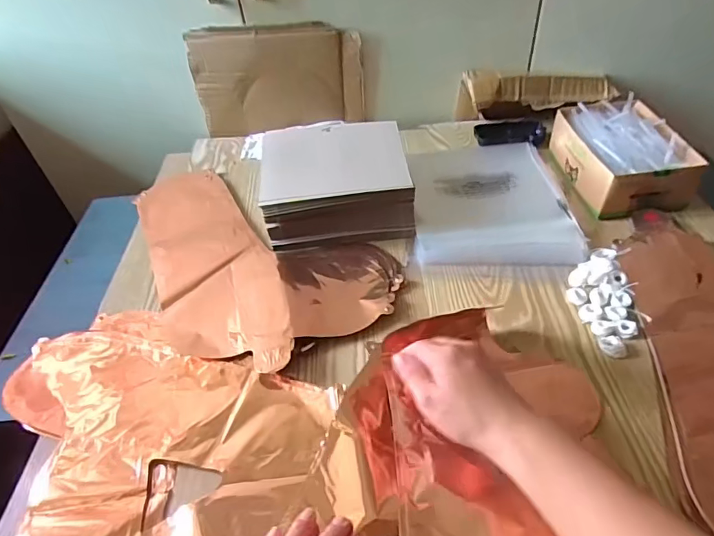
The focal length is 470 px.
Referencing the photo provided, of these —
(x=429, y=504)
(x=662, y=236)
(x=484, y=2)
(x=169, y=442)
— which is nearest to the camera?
(x=429, y=504)

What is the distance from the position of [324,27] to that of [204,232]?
0.383 m

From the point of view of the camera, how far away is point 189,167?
80.1cm

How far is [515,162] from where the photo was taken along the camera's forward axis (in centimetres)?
72.6

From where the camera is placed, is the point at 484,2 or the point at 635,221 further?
the point at 484,2

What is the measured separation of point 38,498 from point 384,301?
1.228 feet

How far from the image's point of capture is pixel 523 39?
784mm

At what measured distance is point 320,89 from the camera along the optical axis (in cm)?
83.0

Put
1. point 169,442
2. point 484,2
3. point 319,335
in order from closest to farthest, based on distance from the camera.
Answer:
point 169,442 → point 319,335 → point 484,2

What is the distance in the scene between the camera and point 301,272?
1.922ft

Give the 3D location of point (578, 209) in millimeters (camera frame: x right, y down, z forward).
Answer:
(311, -83, 659)

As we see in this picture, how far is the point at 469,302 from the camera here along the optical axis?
545 millimetres

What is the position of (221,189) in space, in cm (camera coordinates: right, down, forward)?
(-21.5, -12.5, 74.2)

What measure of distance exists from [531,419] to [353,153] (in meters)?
0.422

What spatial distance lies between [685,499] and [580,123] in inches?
19.59

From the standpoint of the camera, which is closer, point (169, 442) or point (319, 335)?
point (169, 442)

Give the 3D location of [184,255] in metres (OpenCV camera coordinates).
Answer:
(-0.225, -0.017, 0.611)

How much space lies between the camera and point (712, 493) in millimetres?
380

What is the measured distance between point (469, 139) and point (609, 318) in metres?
0.415

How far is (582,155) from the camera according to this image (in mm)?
643

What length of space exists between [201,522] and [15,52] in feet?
3.060

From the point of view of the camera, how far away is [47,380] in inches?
19.41

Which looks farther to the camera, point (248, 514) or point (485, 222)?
point (485, 222)
